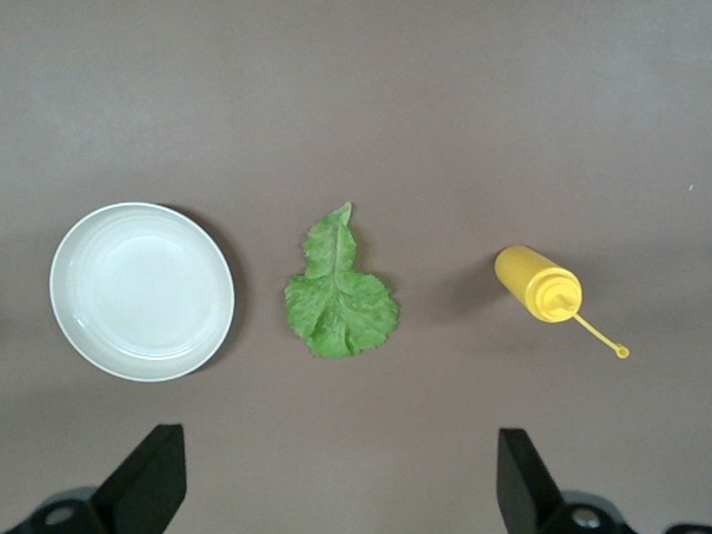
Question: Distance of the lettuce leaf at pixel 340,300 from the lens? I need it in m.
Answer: Looks like 0.580 m.

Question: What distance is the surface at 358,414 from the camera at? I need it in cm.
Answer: Looks like 62.3 cm.

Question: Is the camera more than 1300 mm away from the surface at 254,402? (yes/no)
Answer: No.

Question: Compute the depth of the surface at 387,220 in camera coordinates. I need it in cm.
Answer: The surface at 387,220 sits about 57.4 cm away.

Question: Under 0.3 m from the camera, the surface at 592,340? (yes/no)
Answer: No.

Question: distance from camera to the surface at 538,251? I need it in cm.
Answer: Approximately 57.2 cm.

